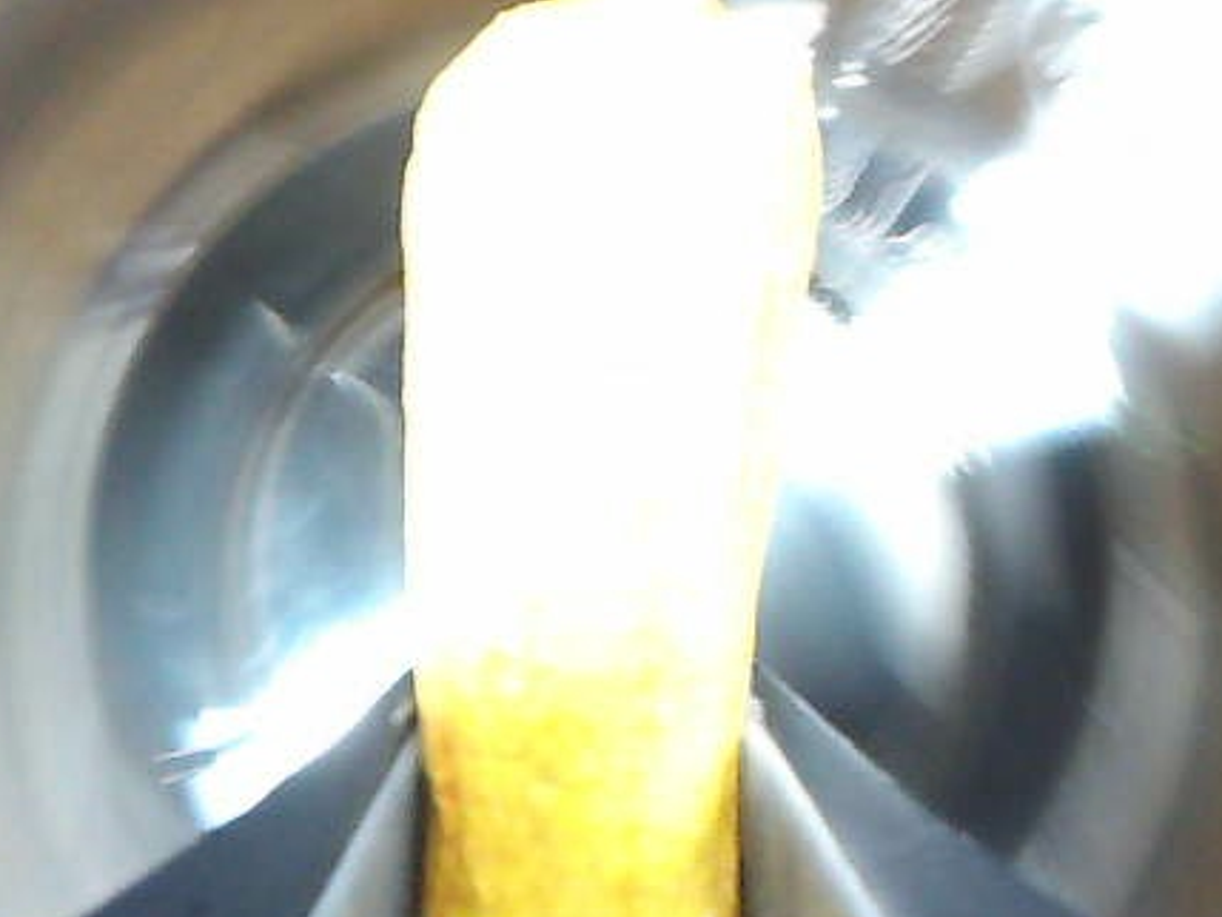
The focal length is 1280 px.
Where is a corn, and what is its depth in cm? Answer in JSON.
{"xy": [602, 508], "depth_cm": 10.3}
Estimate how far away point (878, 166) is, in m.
0.237
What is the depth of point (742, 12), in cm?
22.3
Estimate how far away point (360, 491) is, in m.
0.252
